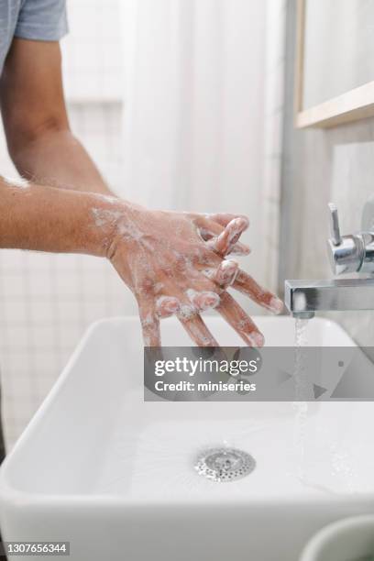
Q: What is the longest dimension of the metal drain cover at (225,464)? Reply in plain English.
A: Probably 2.6 inches.
